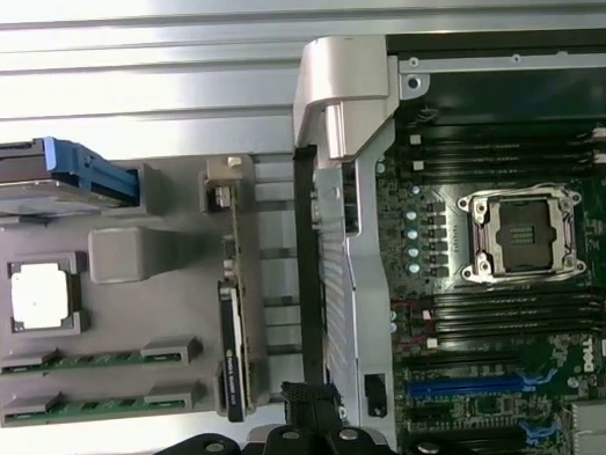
| relative depth the CPU socket @ (521,234) wrt the hard drive @ (22,173) | 15.1 centimetres |
| real distance the outer ram stick @ (99,403) to the nearer-to-centre ram stick @ (99,359) | 3.7 centimetres |
| distance between the upright card @ (231,329) and the CPU socket @ (521,234) | 24.1 centimetres |
| distance camera to the CPU chip @ (43,294) | 34.5 centimetres |
| the upright card @ (231,329) compared to the outer ram stick @ (99,403), nearer | The upright card |
| the nearer-to-centre ram stick @ (99,359) camera distance | 34.7 centimetres |
